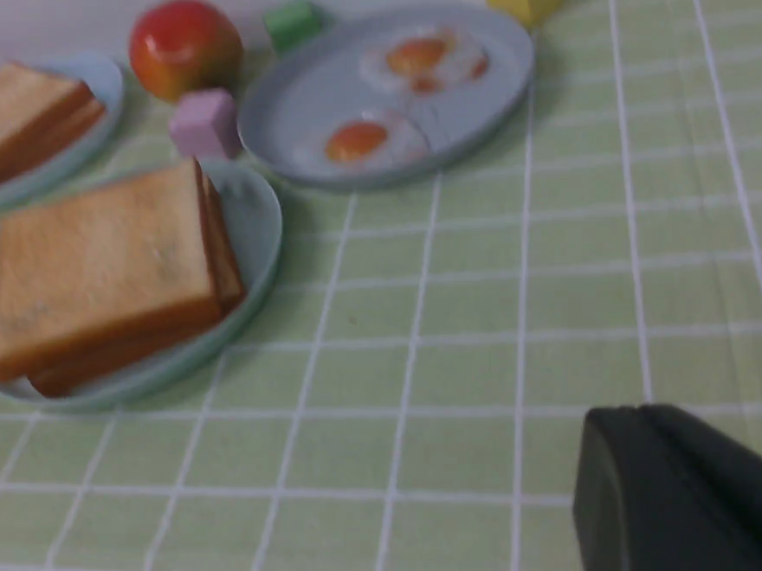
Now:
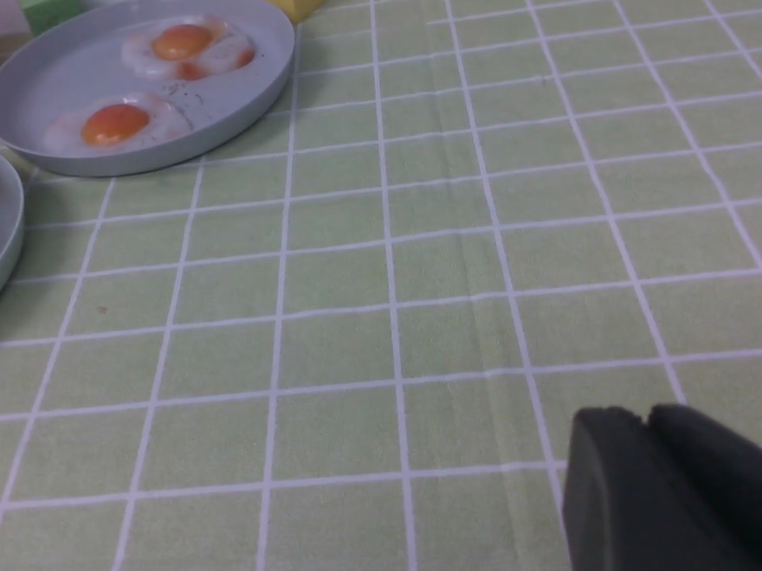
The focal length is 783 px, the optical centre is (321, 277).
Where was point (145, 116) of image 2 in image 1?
[384, 132]
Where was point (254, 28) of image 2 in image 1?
[487, 38]
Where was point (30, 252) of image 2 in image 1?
[286, 261]
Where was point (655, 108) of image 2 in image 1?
out of view
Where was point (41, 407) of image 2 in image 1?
[305, 407]
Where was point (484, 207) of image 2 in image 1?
[743, 230]
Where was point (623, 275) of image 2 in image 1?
out of view
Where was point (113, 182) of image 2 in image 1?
[355, 194]
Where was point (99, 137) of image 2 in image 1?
[341, 152]
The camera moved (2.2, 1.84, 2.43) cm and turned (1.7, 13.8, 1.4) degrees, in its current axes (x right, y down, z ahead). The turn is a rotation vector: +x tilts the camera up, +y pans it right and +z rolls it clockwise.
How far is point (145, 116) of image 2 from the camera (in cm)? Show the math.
Same point in image 1: (384, 132)
Lens distortion: small
Without the rotation = (384, 132) rotated by (-1.7, -13.8, -1.4) degrees = (191, 155)
Parallax in x = 191 - 145 = 46 px
Pixels from centre = 191 - 321 = -130 px
Depth = (focal length × move right - pixels from centre × move ahead) / parallax = (783 × 2.2 - (-130) × 2.43) / 46 = (1722.6 - (-315.9)) / 46 = 2038.5 / 46 = 44.3 cm
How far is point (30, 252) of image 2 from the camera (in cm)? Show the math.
Same point in image 1: (286, 261)
Lens distortion: small
Without the rotation = (286, 261) rotated by (-1.7, -13.8, -1.4) degrees = (91, 287)
Parallax in x = 91 - 30 = 61 px
Pixels from centre = 91 - 321 = -230 px
Depth = (focal length × move right - pixels from centre × move ahead) / parallax = (783 × 2.2 - (-230) × 2.43) / 61 = (1722.6 - (-558.9)) / 61 = 2281.5 / 61 = 37.4 cm
